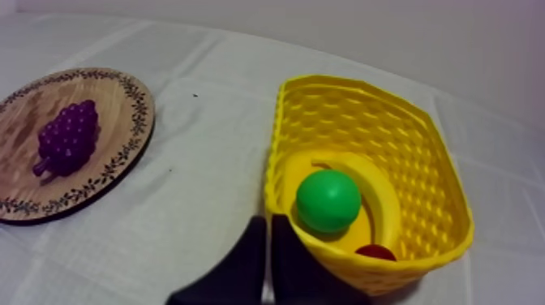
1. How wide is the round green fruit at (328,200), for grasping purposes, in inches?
Roughly 2.5 in.
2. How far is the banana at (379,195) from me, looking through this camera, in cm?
Depth: 33.1 cm.
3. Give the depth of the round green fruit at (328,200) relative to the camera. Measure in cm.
The camera is 28.5 cm from the round green fruit at (328,200).
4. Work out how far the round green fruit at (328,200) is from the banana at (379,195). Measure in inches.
It's about 3.1 in.
